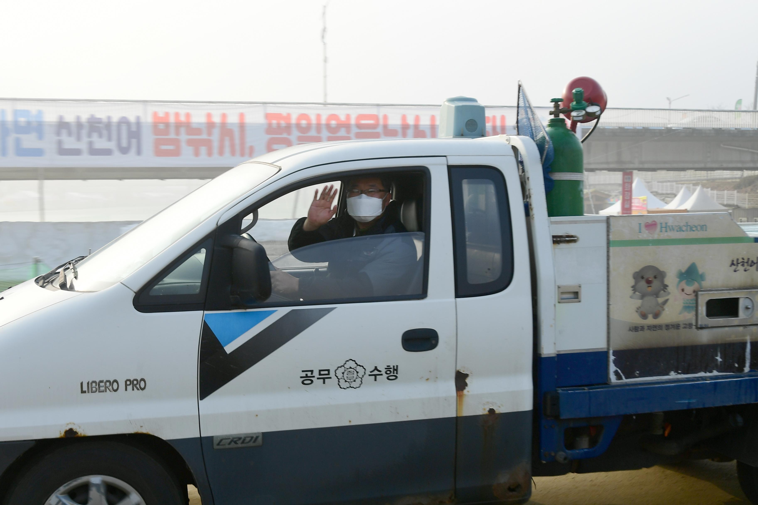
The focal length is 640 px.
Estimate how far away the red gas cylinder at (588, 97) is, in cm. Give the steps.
Edges: (584, 76), (584, 122)
True size: about 29.3 cm
Size in pixels = 122 - 76 = 46 px
Distance = focal length * true size / size in pixels = 640 * 29.3 / 46 = 407.7 cm
